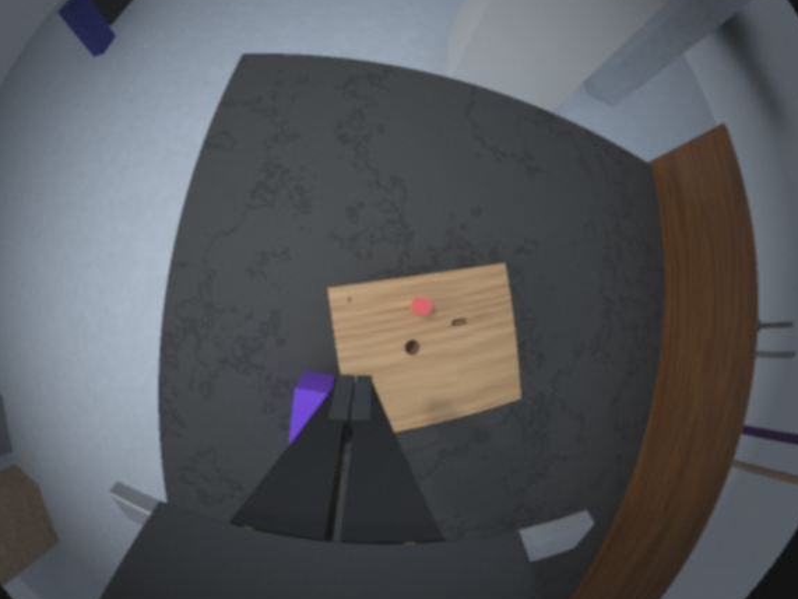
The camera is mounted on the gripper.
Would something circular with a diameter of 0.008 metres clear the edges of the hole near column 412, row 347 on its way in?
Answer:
Yes
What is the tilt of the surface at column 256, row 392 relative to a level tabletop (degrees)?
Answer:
Approximately 0 degrees
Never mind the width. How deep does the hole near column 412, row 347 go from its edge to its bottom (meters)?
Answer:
Approximately 0.027 metres
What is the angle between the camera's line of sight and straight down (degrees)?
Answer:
Approximately 10 degrees
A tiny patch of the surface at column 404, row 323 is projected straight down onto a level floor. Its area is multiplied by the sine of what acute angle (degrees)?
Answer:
Approximately 90 degrees
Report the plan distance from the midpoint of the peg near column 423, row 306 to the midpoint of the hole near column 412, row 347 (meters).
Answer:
Approximately 0.042 metres
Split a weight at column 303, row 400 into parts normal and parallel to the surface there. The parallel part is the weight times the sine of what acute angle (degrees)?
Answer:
Approximately 0 degrees
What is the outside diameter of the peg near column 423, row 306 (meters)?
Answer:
Approximately 0.016 metres
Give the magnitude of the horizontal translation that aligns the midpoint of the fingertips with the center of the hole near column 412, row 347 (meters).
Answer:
Approximately 0.063 metres
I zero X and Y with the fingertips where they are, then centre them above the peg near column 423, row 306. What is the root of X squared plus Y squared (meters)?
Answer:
Approximately 0.078 metres
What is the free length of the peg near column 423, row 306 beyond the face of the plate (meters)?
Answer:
Approximately 0.019 metres
